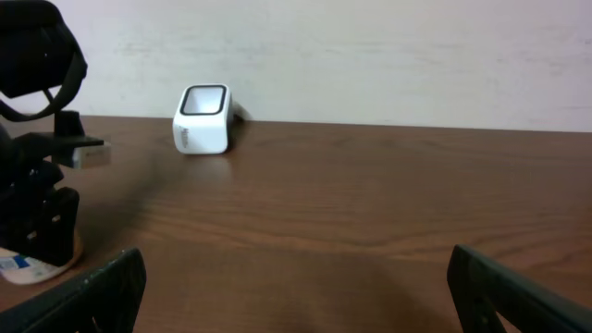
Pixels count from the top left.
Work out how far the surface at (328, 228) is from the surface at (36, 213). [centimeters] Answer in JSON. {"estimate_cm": 27.7}
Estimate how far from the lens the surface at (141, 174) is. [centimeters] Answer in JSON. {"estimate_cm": 45.9}
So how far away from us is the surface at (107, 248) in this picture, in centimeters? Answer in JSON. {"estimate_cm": 33.0}
